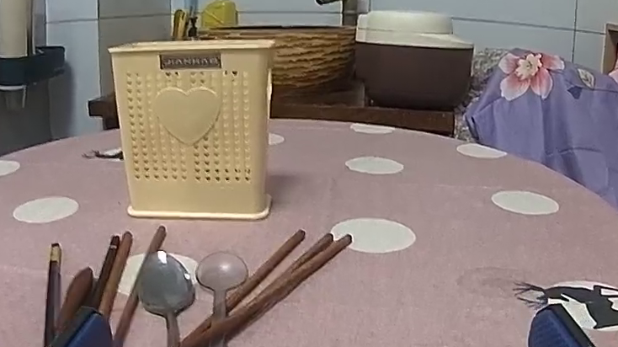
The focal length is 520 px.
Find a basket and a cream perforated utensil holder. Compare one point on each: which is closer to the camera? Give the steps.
Basket: pixel (316, 57), depth ≈ 106.2 cm
Cream perforated utensil holder: pixel (194, 103), depth ≈ 42.9 cm
Compare the depths: 42.9 < 106.2
Closer to the camera: cream perforated utensil holder
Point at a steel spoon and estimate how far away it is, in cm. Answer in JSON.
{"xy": [222, 270], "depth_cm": 35.0}
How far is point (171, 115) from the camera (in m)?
0.432
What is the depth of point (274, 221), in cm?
46.3
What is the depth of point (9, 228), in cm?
41.9
